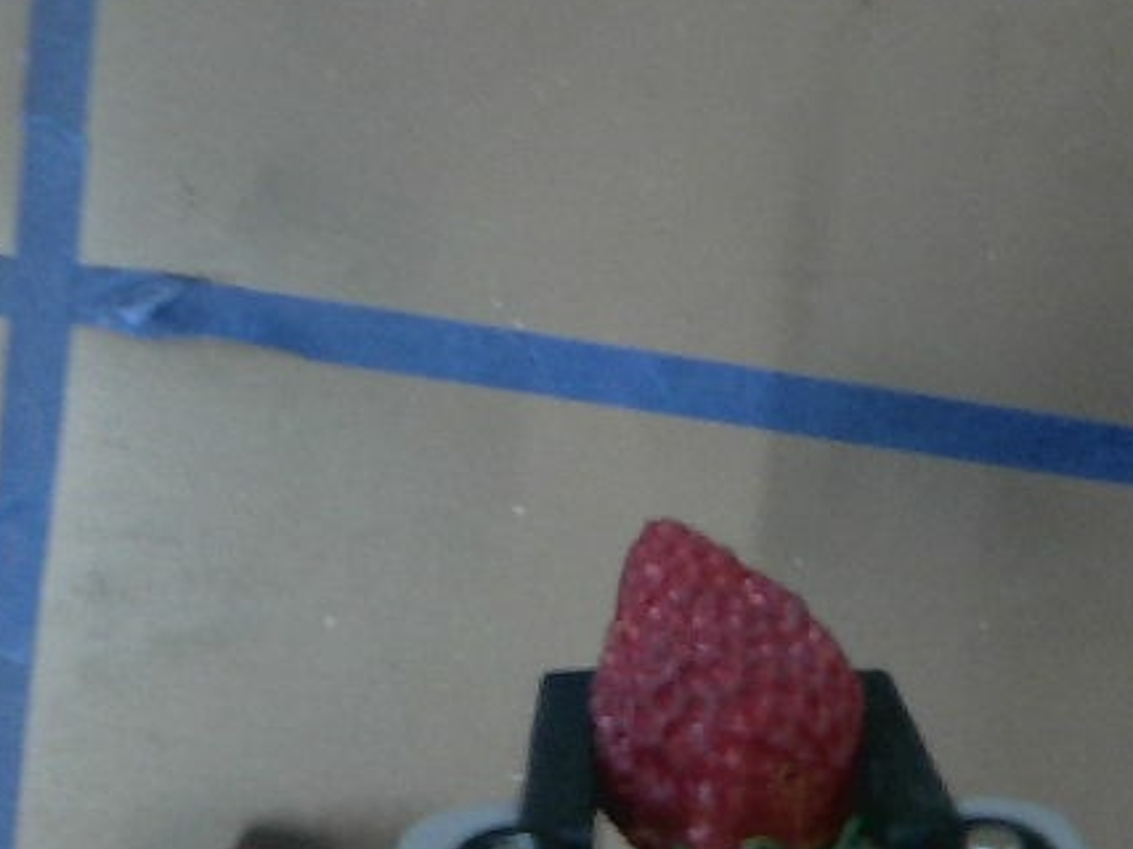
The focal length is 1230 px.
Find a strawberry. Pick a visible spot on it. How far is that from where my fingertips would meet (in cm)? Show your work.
Where the fingertips would meet: pixel (715, 750), depth ≈ 16.0 cm
Strawberry: pixel (728, 707), depth ≈ 12.6 cm
Ahead = object depth − fingertip depth = 12.6 − 16.0 = -3.4 cm
Right of the fingertips ≈ -0.1 cm
Down from the fingertips ≈ -1.7 cm
Straight-line distance = √(ahead² + right² + down²) = √((-3.4)² + (-0.1)² + (-1.7)²) = 3.8 cm
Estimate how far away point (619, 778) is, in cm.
12.8
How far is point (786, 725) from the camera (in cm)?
12.5
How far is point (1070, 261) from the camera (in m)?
0.203
